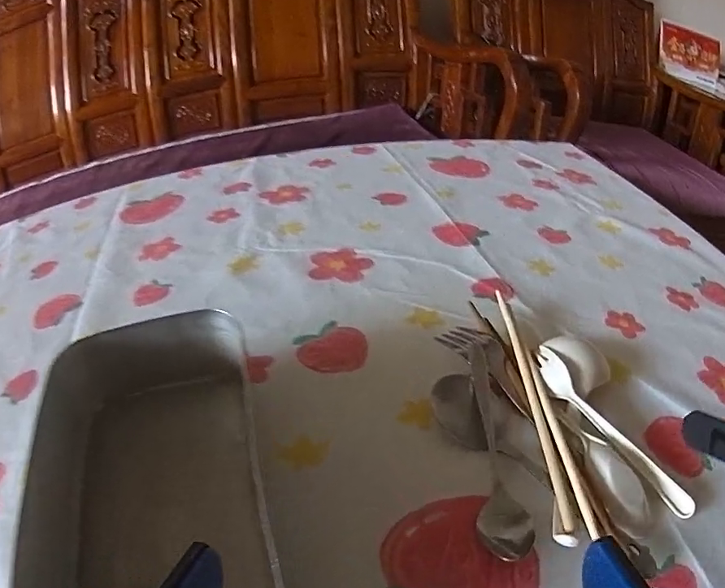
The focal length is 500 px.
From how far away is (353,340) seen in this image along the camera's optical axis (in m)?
0.35

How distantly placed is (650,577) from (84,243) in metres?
0.59

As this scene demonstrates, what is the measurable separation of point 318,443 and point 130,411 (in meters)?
0.13

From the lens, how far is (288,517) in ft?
0.76

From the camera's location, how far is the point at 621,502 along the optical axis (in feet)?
0.72

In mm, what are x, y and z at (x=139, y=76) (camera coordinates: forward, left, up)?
(1108, 564, 584)

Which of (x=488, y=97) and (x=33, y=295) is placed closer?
(x=33, y=295)

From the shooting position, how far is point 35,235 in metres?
0.54

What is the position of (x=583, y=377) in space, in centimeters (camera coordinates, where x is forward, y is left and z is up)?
(28.2, -13.5, -4.7)

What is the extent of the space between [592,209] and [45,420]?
57.1 cm

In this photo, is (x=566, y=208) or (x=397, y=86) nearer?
(x=566, y=208)

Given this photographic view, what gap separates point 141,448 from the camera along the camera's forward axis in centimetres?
26.9

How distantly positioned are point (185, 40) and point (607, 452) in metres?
1.29

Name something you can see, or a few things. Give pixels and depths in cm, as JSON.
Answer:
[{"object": "empty metal tray", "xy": [145, 476], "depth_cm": 25.3}, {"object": "strawberry-print tablecloth", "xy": [373, 240], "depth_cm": 46.2}]

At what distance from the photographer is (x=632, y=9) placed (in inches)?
49.92

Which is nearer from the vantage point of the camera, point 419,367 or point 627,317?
point 419,367

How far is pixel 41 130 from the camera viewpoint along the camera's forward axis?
108.4cm

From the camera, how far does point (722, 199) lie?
3.046ft
